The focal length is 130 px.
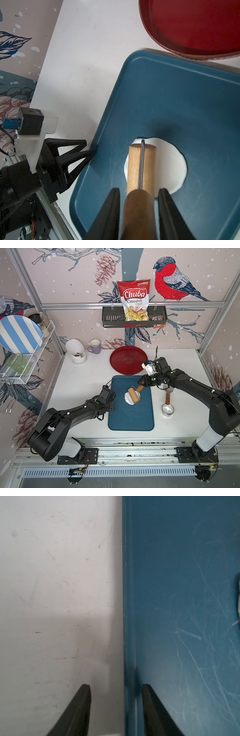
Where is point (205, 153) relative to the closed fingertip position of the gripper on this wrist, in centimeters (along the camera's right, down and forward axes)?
(10.8, -0.6, 8.4)

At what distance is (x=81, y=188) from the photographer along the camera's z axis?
1.098 ft

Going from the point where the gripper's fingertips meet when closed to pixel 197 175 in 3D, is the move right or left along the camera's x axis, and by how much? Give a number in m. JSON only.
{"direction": "right", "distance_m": 0.098}

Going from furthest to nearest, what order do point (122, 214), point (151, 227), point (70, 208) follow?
1. point (70, 208)
2. point (122, 214)
3. point (151, 227)

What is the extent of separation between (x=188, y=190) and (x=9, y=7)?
702mm

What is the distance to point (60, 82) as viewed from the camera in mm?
454

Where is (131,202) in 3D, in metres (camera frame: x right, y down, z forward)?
(0.007, 0.044, 0.078)

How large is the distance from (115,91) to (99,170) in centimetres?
16.6

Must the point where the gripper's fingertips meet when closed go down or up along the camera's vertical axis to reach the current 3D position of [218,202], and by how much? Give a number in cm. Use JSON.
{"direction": "down", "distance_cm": 5.3}

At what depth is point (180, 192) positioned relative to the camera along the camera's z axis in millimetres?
193

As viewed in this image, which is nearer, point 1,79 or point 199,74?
point 199,74

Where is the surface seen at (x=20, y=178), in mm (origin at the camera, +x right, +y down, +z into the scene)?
(-160, 89, 246)

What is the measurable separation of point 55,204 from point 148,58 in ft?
1.409

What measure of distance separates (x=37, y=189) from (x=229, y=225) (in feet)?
0.982

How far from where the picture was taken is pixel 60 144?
0.297 m

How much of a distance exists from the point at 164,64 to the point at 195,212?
0.224m

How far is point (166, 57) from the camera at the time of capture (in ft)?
0.751

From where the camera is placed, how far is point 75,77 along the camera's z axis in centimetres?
40.7

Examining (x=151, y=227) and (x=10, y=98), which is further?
(x=10, y=98)

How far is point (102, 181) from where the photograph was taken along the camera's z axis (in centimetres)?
29.4

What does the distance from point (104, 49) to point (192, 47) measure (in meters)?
0.214

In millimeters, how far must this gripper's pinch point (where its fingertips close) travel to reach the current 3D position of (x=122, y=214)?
190

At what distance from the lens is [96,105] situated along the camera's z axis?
34.0 centimetres

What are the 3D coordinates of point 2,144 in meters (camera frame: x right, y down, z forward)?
(-0.480, 0.093, 0.637)

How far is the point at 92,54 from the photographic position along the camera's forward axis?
0.371 metres

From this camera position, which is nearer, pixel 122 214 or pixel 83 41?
pixel 122 214

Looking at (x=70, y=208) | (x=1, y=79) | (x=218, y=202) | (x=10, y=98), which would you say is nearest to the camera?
(x=218, y=202)
